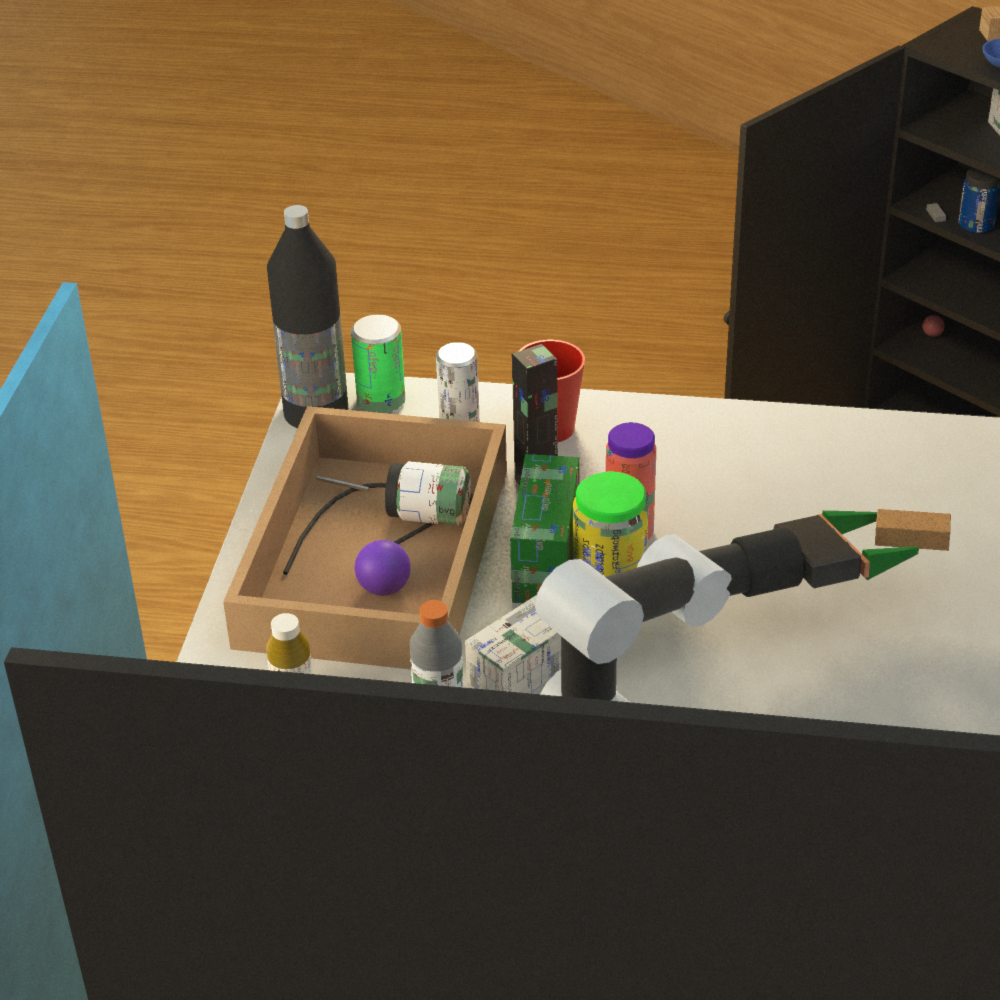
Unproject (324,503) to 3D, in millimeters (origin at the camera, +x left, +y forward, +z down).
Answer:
(223, 2521, 4)

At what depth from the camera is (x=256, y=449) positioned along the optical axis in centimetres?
412.9

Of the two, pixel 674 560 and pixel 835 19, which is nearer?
pixel 674 560

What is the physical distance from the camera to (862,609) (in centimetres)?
234.8

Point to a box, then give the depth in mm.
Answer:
(534, 405), 2443 mm

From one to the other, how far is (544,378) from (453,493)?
0.588ft

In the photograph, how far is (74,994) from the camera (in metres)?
2.95

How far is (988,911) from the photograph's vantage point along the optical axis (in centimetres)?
181.3

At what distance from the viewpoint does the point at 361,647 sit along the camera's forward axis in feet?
7.47

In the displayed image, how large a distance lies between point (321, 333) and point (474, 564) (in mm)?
390

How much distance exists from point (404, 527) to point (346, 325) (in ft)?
6.74

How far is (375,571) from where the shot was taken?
2339mm

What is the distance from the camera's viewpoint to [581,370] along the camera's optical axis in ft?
8.37

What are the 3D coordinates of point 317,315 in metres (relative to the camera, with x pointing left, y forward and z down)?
(0.233, 2.534, -0.235)

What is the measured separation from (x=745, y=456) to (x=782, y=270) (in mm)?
1191

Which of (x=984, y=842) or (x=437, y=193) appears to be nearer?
(x=984, y=842)

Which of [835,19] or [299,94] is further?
[299,94]

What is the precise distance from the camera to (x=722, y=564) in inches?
87.82
